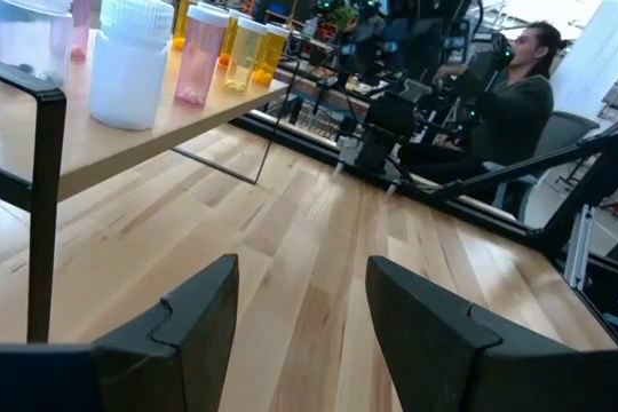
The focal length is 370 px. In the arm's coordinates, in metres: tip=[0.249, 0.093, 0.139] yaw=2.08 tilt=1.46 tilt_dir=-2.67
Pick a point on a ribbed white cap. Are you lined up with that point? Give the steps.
Ribbed white cap: pixel (140, 17)
Spot straight below the gripper: below the image
Gap right in the image: about -0.089 m
Gap up in the image: about 0.095 m
Image right, in the arm's axes = (cos(yaw), sin(yaw)) = (cos(2.08), sin(2.08)) = (-0.487, 0.873)
Image up, in the arm's axes = (-sin(yaw), cos(yaw)) = (-0.873, -0.487)
Move = gap right * image right + gap up * image up = -0.089 * (-0.487, 0.873) + 0.095 * (-0.873, -0.487) = (-0.040, -0.124) m
New position = tip + move = (0.249, 0.093) + (-0.040, -0.124) = (0.209, -0.031) m
Distance to move = sqrt((-0.040)^2 + (-0.124)^2) = 0.130 m
Lined up (within 0.02 m)? 0.130 >= 0.02, so no
